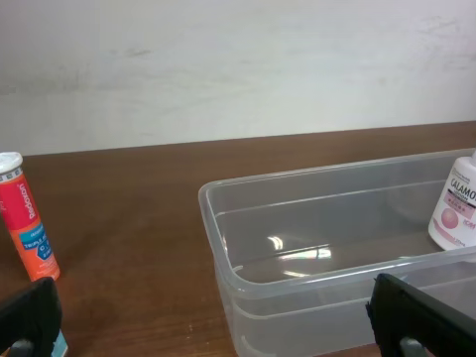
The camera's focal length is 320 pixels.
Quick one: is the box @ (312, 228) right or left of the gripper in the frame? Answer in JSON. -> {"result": "right"}
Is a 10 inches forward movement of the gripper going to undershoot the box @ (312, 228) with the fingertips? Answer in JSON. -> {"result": false}
